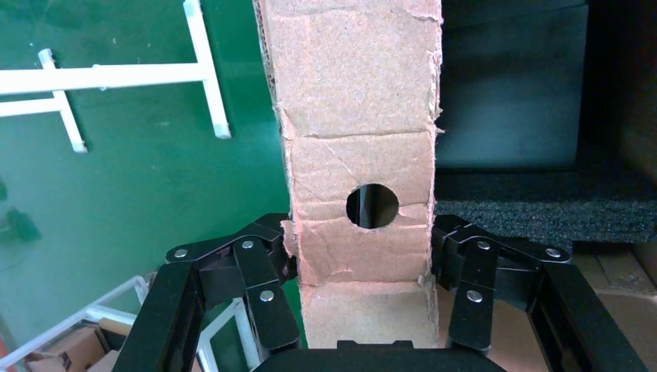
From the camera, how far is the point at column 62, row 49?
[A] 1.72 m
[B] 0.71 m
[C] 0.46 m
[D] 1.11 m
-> [A]
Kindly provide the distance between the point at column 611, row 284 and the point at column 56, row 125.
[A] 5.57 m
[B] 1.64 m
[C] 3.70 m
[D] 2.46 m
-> [D]
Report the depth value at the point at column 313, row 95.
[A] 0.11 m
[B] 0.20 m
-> [A]
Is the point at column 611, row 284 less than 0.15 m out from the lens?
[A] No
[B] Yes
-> [A]
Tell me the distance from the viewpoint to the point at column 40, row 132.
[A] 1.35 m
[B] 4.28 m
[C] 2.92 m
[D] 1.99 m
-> [D]
